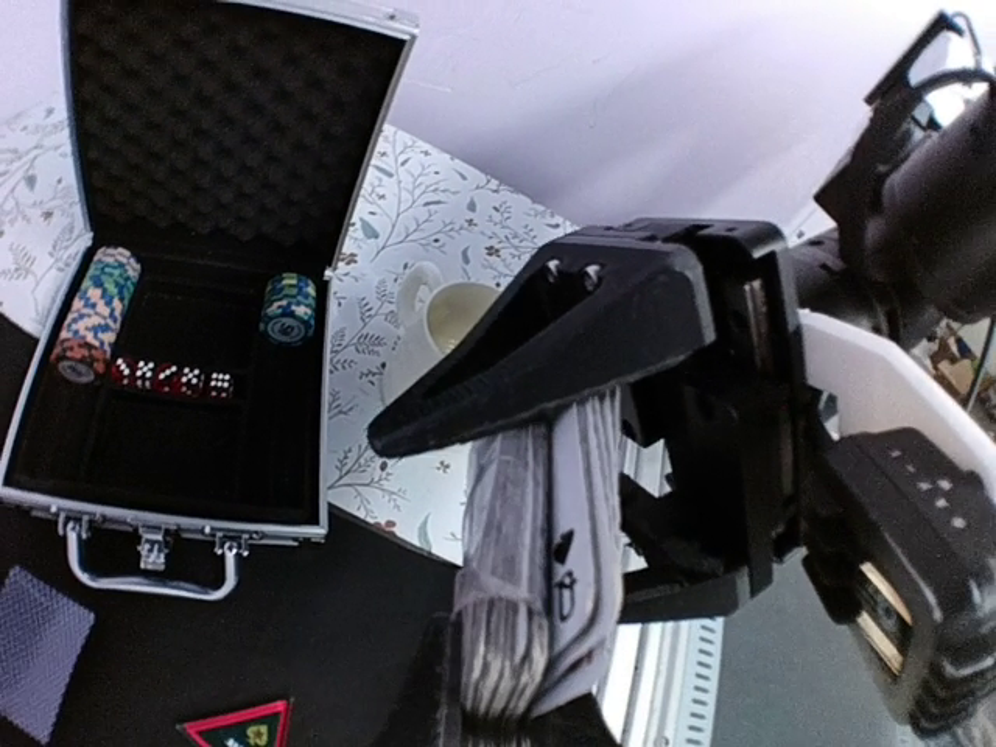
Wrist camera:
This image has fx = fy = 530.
1. I need the distance between the fingertips and the case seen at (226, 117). In cm, please.
roughly 32.2cm
2. In the wrist camera image, does the gripper need to move up or down to point straight at the red triangle?
down
3. how far from the white cup are the gripper tips right now
In cm, please.
roughly 29.0cm
4. Left of the end effector or right of it, where's the red triangle?
left
5. How far forward must the end effector still travel before its fingertips come level with the red triangle? In cm, please.
roughly 6.2cm
